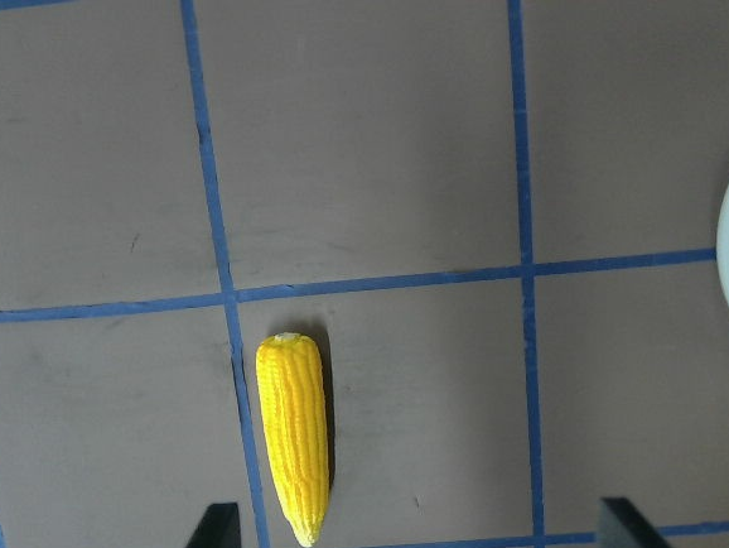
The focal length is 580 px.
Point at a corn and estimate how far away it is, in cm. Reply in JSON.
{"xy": [286, 359], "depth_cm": 43.5}
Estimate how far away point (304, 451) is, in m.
0.451
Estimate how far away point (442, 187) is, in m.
0.450
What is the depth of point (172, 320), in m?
0.478
